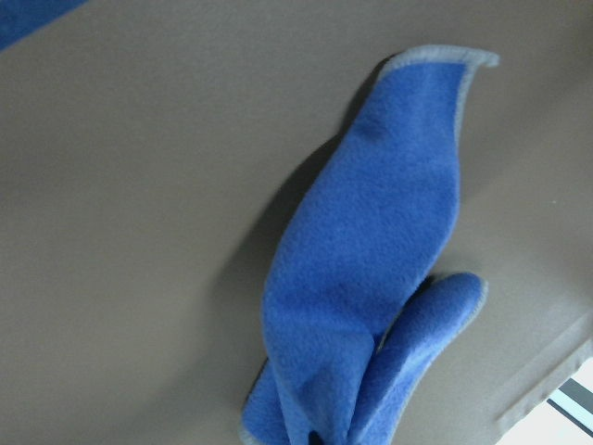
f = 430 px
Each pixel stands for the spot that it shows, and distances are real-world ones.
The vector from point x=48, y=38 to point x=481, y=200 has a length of 19.9 cm.
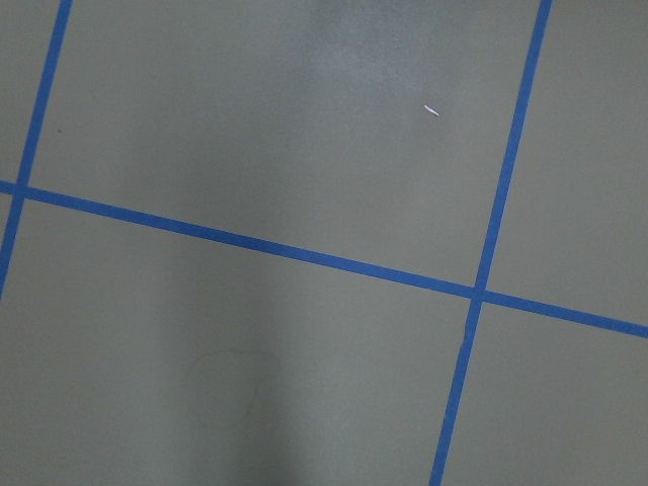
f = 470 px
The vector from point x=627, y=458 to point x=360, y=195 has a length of 32.5 cm.
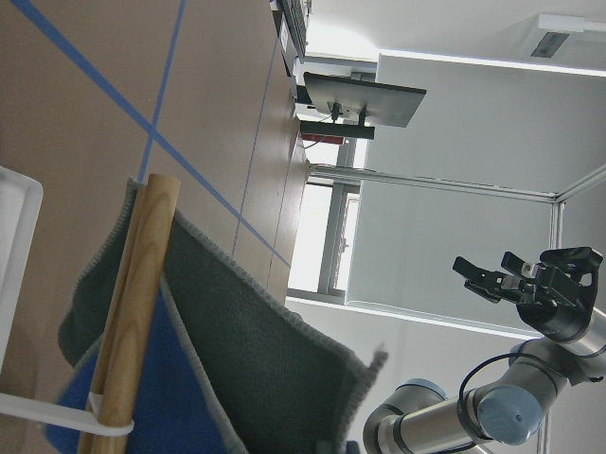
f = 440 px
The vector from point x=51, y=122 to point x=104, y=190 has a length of 8.7 cm.
